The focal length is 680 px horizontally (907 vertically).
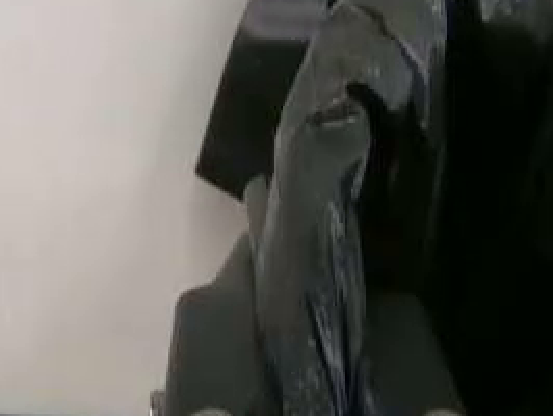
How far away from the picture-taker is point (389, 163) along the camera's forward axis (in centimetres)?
13.5

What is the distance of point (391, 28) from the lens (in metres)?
0.139

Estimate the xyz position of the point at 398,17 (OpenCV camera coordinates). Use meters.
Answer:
(0.024, -0.029, 0.141)

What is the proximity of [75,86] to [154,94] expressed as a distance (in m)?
0.046

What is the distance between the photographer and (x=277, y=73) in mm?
358

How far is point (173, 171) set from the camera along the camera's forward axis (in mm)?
430

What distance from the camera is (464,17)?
0.148 meters

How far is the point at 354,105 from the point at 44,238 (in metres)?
0.352

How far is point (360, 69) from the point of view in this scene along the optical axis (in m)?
0.132

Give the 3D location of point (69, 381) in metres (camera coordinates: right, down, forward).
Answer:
(-0.159, 0.099, 0.501)

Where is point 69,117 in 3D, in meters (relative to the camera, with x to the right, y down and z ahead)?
(-0.123, -0.040, 0.395)

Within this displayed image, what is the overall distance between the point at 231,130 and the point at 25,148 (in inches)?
4.99

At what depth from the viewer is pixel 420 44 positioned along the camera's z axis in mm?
140

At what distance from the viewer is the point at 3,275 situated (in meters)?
0.443

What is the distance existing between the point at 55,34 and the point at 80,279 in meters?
0.143

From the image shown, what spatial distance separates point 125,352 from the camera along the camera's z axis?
499 mm

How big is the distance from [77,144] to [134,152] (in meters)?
0.034
